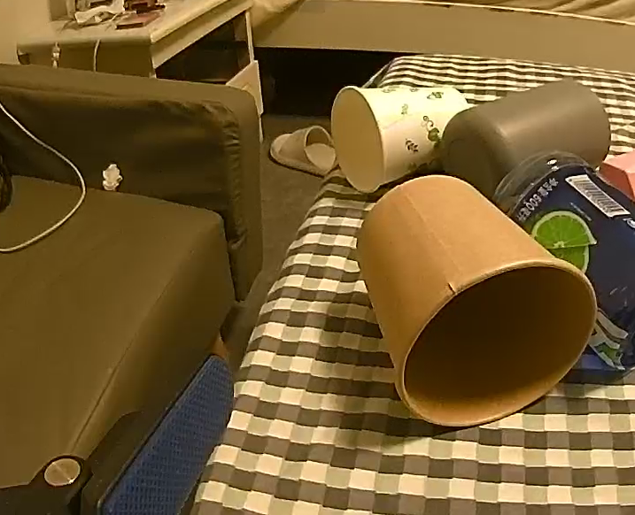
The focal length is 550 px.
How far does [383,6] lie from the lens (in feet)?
3.944

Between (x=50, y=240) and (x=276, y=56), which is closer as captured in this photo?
(x=50, y=240)

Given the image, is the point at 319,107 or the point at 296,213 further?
the point at 319,107

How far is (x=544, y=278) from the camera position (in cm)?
21.6

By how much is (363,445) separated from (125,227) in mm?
574

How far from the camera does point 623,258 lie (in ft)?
0.681

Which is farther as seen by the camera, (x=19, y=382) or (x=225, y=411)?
(x=19, y=382)

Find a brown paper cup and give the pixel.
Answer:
(475, 305)

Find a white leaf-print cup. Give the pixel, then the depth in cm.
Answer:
[391,133], 32.3 cm

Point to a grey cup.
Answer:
(528, 133)

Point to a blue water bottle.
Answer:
(607, 270)

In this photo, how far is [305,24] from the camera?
1293 mm

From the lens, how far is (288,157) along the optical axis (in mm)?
1352

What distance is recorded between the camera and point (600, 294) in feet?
0.691

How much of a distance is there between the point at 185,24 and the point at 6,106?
1.287 ft

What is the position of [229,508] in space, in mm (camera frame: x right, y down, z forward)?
(-40, 101, 205)

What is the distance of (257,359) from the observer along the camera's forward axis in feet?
0.868

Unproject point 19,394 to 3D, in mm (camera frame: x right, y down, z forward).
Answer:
(-327, 149, 512)

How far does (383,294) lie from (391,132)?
0.468 ft

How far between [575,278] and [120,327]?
0.508 metres

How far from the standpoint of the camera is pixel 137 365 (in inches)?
22.59
